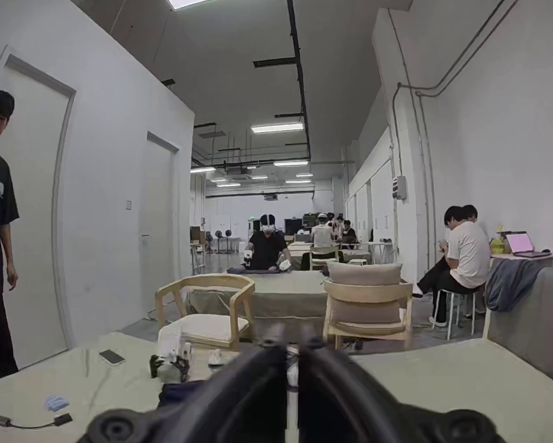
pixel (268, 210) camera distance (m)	7.91
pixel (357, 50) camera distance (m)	4.92
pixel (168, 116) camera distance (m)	3.19
